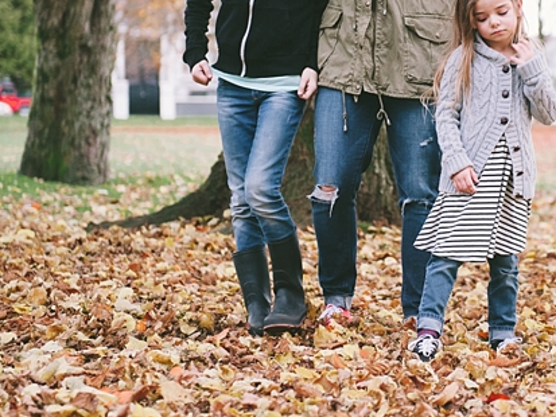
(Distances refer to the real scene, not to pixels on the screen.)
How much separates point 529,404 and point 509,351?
665 millimetres

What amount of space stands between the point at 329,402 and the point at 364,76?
54.8 inches

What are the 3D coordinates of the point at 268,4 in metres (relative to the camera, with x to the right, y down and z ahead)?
(-0.04, -0.81, 3.92)

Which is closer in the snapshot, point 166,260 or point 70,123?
point 166,260

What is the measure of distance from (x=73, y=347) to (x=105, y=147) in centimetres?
756

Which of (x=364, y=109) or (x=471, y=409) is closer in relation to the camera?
(x=471, y=409)

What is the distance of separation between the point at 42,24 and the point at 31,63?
17033 mm

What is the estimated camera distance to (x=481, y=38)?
3.90 m

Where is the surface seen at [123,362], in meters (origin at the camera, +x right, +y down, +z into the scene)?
(-0.57, 0.57, 3.63)

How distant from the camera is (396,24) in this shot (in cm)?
395

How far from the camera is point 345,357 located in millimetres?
3773

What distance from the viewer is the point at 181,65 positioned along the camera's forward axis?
44310mm

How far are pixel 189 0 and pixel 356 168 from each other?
3.33ft

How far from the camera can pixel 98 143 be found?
11.3 meters

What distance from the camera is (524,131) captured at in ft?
12.7

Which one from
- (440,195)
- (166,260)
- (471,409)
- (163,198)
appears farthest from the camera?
(163,198)

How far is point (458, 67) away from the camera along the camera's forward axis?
3845 mm

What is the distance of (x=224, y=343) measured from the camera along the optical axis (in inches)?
157

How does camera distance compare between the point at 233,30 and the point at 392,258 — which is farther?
the point at 392,258

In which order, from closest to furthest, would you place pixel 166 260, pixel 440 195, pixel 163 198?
pixel 440 195 → pixel 166 260 → pixel 163 198

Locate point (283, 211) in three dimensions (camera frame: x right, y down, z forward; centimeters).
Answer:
(2, 1, 408)

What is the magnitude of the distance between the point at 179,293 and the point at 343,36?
65.8 inches

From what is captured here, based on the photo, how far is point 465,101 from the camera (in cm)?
383
